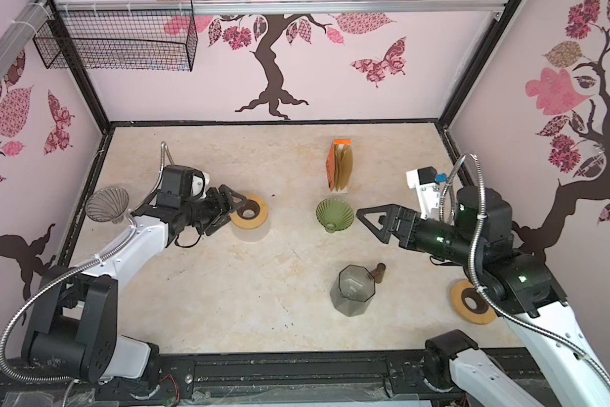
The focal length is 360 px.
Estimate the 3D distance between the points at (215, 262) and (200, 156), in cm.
36.6
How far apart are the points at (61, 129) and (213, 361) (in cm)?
72.9
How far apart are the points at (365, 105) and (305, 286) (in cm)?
65.5
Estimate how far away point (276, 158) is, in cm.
113.7
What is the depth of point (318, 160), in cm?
113.2
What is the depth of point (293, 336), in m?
0.813
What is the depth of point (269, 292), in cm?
87.2
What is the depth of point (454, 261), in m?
0.566
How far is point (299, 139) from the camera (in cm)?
118.9
